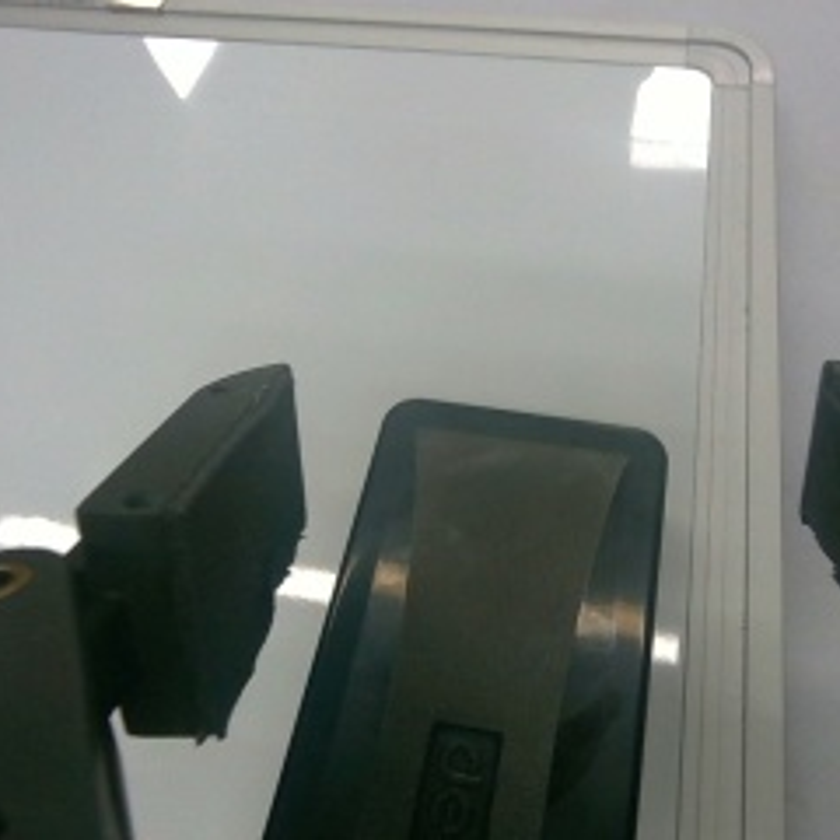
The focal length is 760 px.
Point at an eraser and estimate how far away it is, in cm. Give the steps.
Pixel: (495, 593)
Endpoints: (327, 617), (647, 648)
Size in pixels = √((647 - 327)² + (648 - 617)²) = 321 px
Physical size ≈ 5.0 cm
Depth = focal length · physical size / size in pixels = 760 · 5.0 / 321 = 11.8 cm
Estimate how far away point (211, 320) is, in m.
0.187
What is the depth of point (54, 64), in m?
0.239
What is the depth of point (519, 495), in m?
0.126
